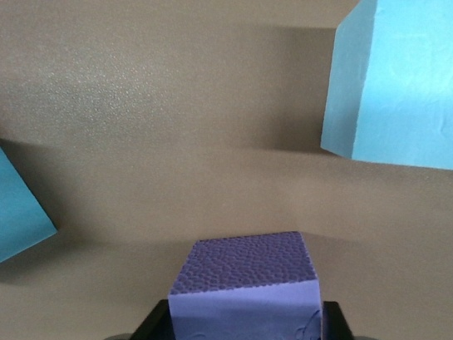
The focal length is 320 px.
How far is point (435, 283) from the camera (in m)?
0.196
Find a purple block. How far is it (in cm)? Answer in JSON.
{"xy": [244, 299], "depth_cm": 12.6}
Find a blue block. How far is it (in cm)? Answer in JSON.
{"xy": [430, 81], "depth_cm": 11.0}
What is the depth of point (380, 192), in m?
0.180
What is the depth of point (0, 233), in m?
0.145
